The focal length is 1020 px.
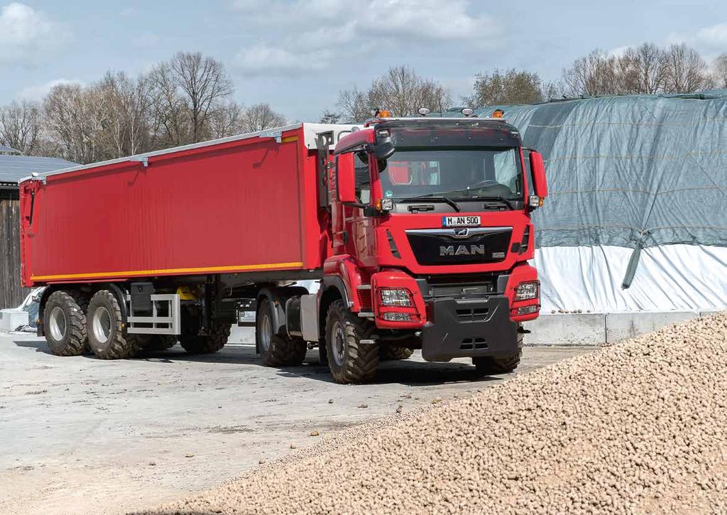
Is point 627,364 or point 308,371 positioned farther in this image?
point 308,371

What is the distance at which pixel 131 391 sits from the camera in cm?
1423

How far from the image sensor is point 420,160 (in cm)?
1296

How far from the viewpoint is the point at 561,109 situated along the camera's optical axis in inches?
1049

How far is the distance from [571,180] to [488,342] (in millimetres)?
13192

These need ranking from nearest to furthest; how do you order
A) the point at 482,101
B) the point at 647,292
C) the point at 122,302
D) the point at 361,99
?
1. the point at 122,302
2. the point at 647,292
3. the point at 482,101
4. the point at 361,99

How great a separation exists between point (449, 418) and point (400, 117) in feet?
21.2

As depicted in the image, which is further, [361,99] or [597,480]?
[361,99]

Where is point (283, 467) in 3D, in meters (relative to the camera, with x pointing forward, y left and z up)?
(7.77, 0.61, -1.59)

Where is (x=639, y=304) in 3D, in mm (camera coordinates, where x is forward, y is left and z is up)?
(22531, -6069, -1031)

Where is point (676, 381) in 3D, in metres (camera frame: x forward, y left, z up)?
(7.31, -2.24, -0.88)

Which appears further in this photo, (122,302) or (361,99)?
(361,99)

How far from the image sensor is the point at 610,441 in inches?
258

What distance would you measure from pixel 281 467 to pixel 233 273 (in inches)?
372

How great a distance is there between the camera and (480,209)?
13.1 meters

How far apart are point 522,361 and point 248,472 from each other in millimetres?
8535

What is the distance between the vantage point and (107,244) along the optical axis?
19.8 meters

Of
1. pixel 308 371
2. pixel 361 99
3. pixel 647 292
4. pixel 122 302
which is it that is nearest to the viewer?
pixel 308 371

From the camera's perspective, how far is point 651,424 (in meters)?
6.69

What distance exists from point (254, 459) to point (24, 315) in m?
22.8

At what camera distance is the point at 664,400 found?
22.9ft

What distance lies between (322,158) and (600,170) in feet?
39.7

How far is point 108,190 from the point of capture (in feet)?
65.3
